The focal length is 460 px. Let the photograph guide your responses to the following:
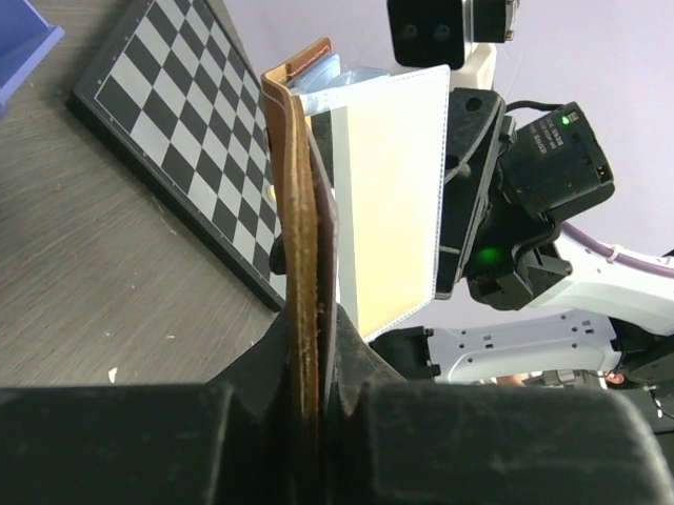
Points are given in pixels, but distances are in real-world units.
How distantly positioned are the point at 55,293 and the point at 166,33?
0.295 meters

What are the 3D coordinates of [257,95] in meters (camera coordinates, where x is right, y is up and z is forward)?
(-0.109, 0.215, 0.619)

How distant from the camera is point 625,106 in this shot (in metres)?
0.672

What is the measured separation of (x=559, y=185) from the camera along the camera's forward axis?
0.283 meters

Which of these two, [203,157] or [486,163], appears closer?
[486,163]

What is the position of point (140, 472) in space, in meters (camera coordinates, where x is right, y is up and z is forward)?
(-0.013, -0.015, 0.030)

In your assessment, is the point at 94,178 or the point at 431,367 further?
the point at 431,367

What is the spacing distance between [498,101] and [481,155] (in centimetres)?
2.6

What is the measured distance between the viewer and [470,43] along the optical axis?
0.811ft

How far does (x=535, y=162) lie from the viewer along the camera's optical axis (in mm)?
284

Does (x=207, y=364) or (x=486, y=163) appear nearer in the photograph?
(x=486, y=163)

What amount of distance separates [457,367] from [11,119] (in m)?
0.464

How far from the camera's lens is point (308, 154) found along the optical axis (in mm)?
85

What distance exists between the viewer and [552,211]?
0.309m

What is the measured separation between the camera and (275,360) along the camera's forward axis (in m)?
0.091

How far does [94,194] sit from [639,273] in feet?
1.481

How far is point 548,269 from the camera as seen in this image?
0.345 metres
